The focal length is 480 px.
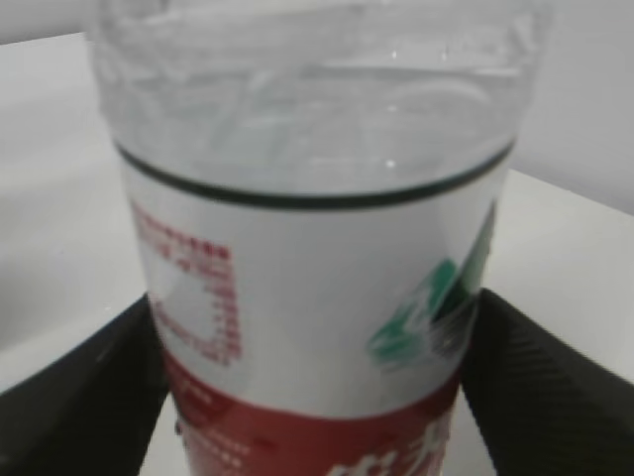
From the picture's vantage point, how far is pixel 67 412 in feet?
0.241

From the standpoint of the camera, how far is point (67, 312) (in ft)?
0.723

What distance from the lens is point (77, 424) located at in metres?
0.077

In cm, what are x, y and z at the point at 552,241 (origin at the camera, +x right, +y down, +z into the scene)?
(12.3, 1.1, 25.8)

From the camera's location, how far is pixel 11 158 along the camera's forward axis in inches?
14.11

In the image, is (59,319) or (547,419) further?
(59,319)

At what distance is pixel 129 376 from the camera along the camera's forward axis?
9.7 centimetres

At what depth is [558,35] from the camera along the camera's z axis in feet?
0.924

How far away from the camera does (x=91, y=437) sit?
8.2 cm

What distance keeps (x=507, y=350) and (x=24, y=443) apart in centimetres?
8.1

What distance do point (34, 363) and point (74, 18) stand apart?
0.493 metres

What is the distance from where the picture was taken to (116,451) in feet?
0.299

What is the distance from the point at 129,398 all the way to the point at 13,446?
3.5cm

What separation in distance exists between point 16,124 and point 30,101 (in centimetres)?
5.4

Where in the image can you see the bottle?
[317,258]

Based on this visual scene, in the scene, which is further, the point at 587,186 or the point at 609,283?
the point at 587,186

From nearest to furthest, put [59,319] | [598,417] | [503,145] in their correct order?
[598,417], [59,319], [503,145]

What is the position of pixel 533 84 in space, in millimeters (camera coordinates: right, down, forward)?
(132, -83, 302)
